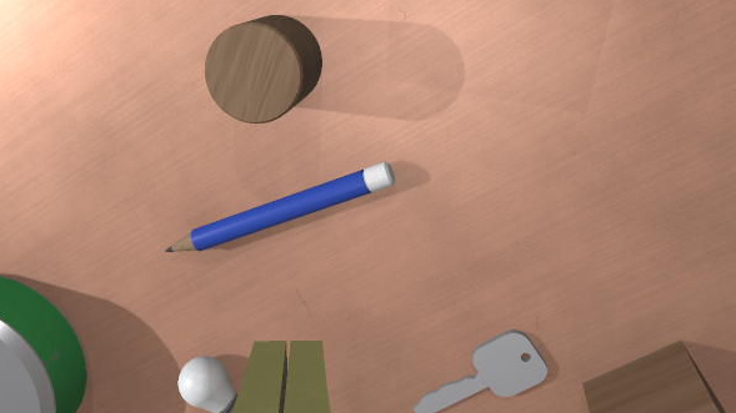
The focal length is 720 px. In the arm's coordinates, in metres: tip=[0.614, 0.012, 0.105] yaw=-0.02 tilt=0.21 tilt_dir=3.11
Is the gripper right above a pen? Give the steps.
Pen: at (288, 208)
Going straight down, the gripper lands at: (389, 153)
Gap right in the picture ≈ -0.039 m
Gap up in the picture ≈ -0.022 m
Picture right, in the arm's axes = (cos(yaw), sin(yaw)) = (cos(-0.02), sin(-0.02)) = (1.000, -0.020)
Picture up, in the arm's axes = (-sin(yaw), cos(yaw)) = (0.020, 1.000)
Move = gap right × picture right + gap up × picture up = -0.039 × (1.000, -0.020) + (-0.022) × (0.020, 1.000) = (-0.039, -0.021) m
Goal = tip + move = (0.614, 0.012) + (-0.039, -0.021) = (0.575, -0.009) m
Distance to move = √((-0.039)² + (-0.021)²) = 0.044 m
Lined up (within 0.02 m)? 0.044 ≥ 0.02, so no
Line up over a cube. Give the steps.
Cube: at (659, 411)
Going straight down, the gripper lands at: (389, 153)
Gap right in the picture ≈ 0.100 m
Gap up in the picture ≈ -0.079 m
Picture right, in the arm's axes = (cos(yaw), sin(yaw)) = (cos(-0.02), sin(-0.02)) = (1.000, -0.020)
Picture up, in the arm's axes = (-sin(yaw), cos(yaw)) = (0.020, 1.000)
Move = gap right × picture right + gap up × picture up = 0.100 × (1.000, -0.020) + (-0.079) × (0.020, 1.000) = (0.098, -0.081) m
Goal = tip + move = (0.614, 0.012) + (0.098, -0.081) = (0.712, -0.069) m
Distance to move = √(0.098² + (-0.081)²) = 0.127 m
Already lined up (within 0.02 m)? 0.127 ≥ 0.02, so no
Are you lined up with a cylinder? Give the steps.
Cylinder: at (263, 68)
Going straight down, the gripper lands at: (389, 153)
Gap right in the picture ≈ -0.040 m
Gap up in the picture ≈ 0.037 m
Picture right, in the arm's axes = (cos(yaw), sin(yaw)) = (cos(-0.02), sin(-0.02)) = (1.000, -0.020)
Picture up, in the arm's axes = (-sin(yaw), cos(yaw)) = (0.020, 1.000)
Move = gap right × picture right + gap up × picture up = -0.040 × (1.000, -0.020) + 0.037 × (0.020, 1.000) = (-0.039, 0.038) m
Goal = tip + move = (0.614, 0.012) + (-0.039, 0.038) = (0.575, 0.050) m
Distance to move = √((-0.039)² + 0.038²) = 0.054 m
Lined up (within 0.02 m)? 0.054 ≥ 0.02, so no
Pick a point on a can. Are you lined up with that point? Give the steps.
Can: at (3, 369)
Going straight down, the gripper lands at: (389, 153)
Gap right in the picture ≈ -0.156 m
Gap up in the picture ≈ -0.091 m
Picture right, in the arm's axes = (cos(yaw), sin(yaw)) = (cos(-0.02), sin(-0.02)) = (1.000, -0.020)
Picture up, in the arm's axes = (-sin(yaw), cos(yaw)) = (0.020, 1.000)
Move = gap right × picture right + gap up × picture up = -0.156 × (1.000, -0.020) + (-0.091) × (0.020, 1.000) = (-0.158, -0.088) m
Goal = tip + move = (0.614, 0.012) + (-0.158, -0.088) = (0.456, -0.076) m
Distance to move = √((-0.158)² + (-0.088)²) = 0.181 m
Lined up (within 0.02 m)? 0.181 ≥ 0.02, so no
